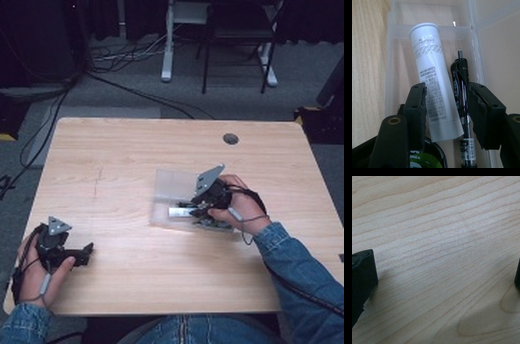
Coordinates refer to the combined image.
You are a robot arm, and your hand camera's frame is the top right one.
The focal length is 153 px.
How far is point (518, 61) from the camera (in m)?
0.15
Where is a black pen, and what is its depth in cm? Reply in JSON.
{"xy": [461, 80], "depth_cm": 13.0}
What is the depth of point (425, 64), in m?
0.12
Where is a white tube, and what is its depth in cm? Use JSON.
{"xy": [433, 70], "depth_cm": 11.2}
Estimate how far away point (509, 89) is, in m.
0.14
